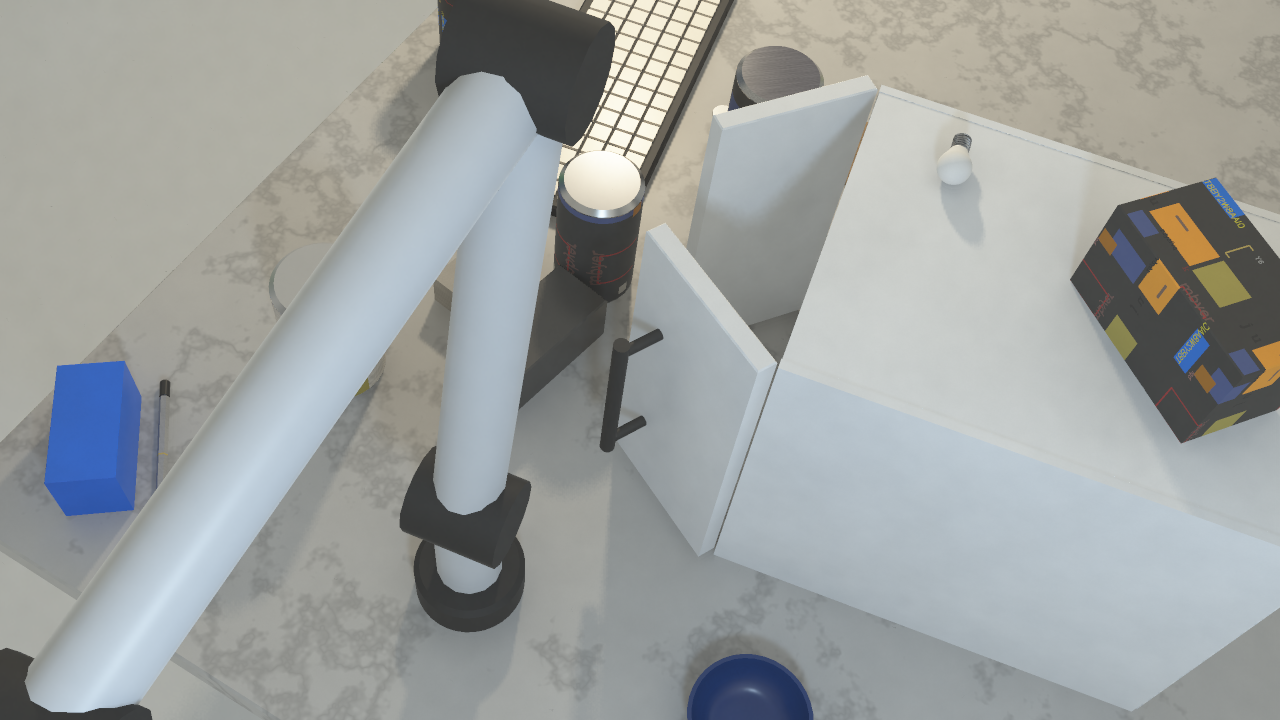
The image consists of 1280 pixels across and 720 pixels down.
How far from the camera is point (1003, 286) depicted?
0.760 metres

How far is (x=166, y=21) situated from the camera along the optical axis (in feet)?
6.906

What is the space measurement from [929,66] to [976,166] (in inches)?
17.82

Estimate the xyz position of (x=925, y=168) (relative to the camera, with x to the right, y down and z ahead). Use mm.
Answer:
(181, -122, 805)

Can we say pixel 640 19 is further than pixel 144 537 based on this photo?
Yes

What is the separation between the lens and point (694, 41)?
119.5 cm

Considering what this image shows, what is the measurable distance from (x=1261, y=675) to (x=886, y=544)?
323 mm

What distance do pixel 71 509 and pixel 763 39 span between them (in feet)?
2.443

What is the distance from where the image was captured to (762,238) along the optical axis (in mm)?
937

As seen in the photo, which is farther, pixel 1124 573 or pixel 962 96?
pixel 962 96

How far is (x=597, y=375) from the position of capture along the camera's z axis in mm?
1007

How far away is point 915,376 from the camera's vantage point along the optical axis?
72.0 centimetres

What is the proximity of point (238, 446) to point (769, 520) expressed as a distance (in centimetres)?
43.0

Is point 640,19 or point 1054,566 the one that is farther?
point 640,19

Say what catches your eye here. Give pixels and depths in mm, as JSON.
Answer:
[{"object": "block", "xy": [94, 438], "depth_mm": 881}, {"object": "box", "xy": [1190, 305], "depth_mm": 673}]

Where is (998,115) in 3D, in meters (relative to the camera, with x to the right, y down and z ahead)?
(0.340, -0.232, 1.201)

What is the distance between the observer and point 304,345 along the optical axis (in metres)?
0.531

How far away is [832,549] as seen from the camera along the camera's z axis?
863 millimetres
